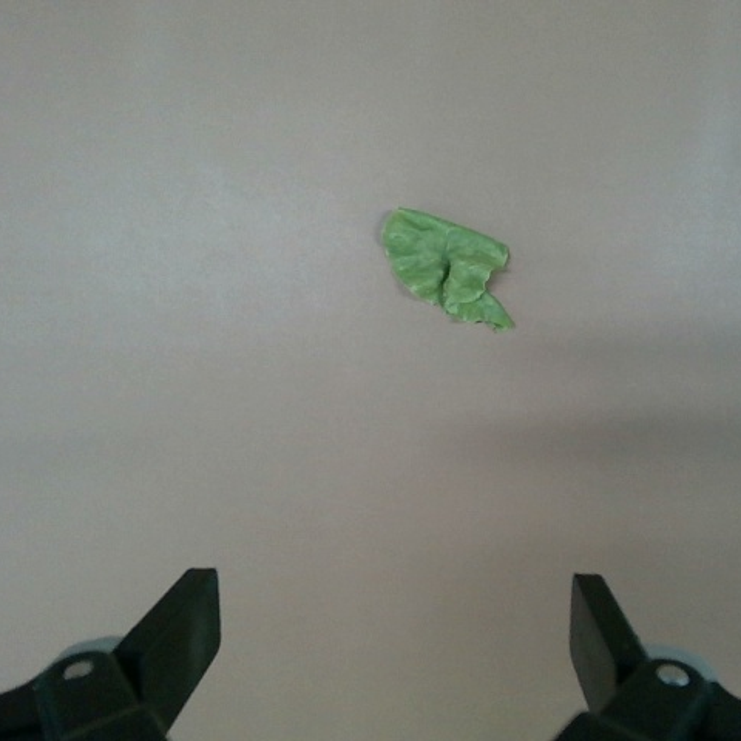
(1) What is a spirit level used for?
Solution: A spirit level is used to check whether a surface is perfectly horizontal or vertical.
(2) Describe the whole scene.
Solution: A single crumpled piece of green leaf, resembling lettuce, lies on a plain greyish-beige surface. Two black gripper fingers reach in from the bottom left and bottom right corners. The rest of the surface is empty, with soft patches of light and shadow.
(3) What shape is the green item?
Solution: It is an irregular, roughly fan-like shape with a notch on one side and wavy edges.
(4) I'm aiming for the lettuce at (448, 267): left or right from here?
Solution: right
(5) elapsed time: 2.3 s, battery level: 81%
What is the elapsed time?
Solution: The elapsed time is 2.3 s.
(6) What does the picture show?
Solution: The picture shows a green leafy piece on a plain pale surface, with a black gripper's two fingers at the bottom.
